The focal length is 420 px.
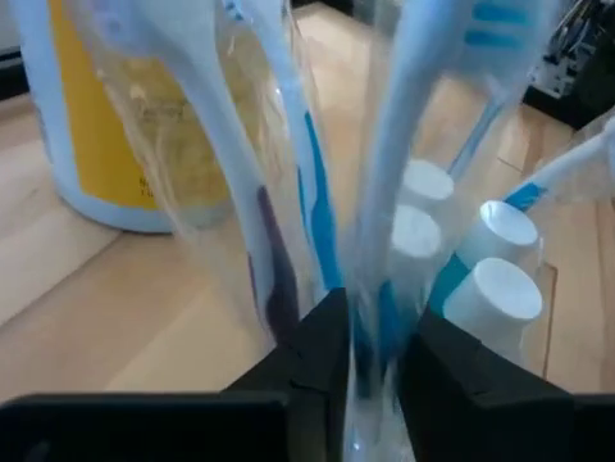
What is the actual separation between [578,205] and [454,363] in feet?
1.20

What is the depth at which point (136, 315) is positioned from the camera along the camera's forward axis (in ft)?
0.62

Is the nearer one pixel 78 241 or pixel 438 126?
pixel 78 241

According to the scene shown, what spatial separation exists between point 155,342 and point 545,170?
16.9 centimetres

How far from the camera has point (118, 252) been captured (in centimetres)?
21.1

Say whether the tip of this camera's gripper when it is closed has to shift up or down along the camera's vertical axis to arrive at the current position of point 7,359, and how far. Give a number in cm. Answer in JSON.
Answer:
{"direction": "down", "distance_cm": 3.0}

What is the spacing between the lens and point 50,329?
0.18 m

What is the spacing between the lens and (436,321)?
8.3 centimetres

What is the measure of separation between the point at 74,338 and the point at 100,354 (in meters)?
0.01

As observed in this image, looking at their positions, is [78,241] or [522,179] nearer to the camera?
[78,241]

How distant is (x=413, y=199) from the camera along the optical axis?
14.5 cm

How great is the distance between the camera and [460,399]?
0.06m

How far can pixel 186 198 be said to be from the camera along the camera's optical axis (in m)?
0.21

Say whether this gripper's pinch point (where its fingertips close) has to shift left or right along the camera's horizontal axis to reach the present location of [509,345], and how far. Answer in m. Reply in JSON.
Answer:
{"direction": "right", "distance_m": 0.045}

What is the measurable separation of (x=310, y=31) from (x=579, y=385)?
43.1 centimetres

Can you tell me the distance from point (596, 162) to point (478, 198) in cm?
22.9

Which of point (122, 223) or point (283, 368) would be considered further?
point (122, 223)

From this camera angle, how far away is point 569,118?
474 millimetres

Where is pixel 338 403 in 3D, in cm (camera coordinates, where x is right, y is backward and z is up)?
(0.6, -7.3, -3.1)

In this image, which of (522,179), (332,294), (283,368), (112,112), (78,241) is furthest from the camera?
(522,179)

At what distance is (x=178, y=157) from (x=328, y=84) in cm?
24.5

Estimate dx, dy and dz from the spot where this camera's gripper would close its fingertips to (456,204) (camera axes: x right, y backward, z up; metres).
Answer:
(0.040, -0.045, 0.030)

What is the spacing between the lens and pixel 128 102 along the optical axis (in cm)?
16.8

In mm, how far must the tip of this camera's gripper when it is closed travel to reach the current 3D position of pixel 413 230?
33

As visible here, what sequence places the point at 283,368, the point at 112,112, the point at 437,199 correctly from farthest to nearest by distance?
the point at 112,112 > the point at 437,199 > the point at 283,368

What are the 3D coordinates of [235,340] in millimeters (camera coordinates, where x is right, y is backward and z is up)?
(-33, -193, -50)

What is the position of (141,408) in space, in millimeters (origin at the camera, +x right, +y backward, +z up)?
(-14, -35, -15)
